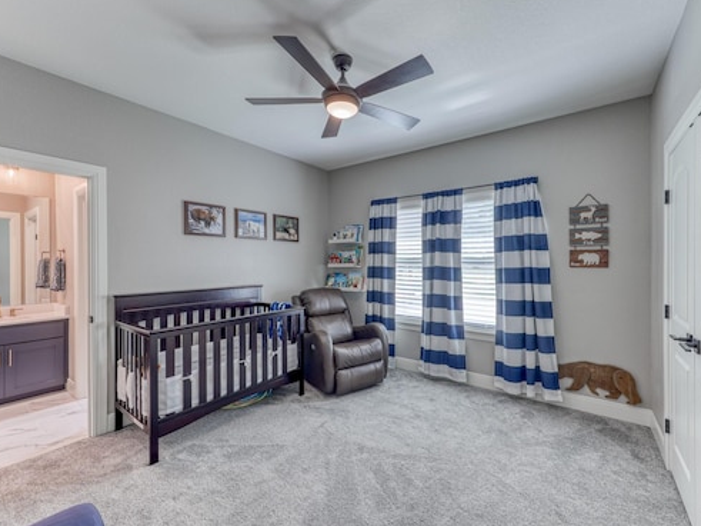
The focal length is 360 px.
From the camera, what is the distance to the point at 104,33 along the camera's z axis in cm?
218

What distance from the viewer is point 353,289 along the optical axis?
4.64m

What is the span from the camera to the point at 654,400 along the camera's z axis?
258cm

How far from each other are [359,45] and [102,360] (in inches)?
117

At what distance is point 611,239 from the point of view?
293 cm

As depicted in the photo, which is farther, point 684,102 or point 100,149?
point 100,149

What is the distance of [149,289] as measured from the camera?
322 centimetres

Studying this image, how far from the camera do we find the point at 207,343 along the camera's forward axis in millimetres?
2919

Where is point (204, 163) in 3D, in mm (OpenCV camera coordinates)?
(-1406, -968, 3624)

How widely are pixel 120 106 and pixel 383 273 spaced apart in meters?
2.98

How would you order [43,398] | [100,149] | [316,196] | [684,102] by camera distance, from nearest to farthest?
[684,102], [100,149], [43,398], [316,196]

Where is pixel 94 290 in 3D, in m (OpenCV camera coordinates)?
(-1.95, 0.21, 2.89)

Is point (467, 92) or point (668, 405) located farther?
point (467, 92)

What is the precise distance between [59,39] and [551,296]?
4020mm

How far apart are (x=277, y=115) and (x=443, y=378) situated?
311 cm

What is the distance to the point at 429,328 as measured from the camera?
399cm

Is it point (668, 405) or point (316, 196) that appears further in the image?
point (316, 196)

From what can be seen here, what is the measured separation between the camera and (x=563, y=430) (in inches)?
107

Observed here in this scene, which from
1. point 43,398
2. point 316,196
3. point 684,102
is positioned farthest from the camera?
point 316,196

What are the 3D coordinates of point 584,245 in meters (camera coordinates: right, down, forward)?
(2.03, -0.15, 3.05)

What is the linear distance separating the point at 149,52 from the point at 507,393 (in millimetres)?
3943

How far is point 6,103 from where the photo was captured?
2.49 metres

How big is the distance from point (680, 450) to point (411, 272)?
278 cm
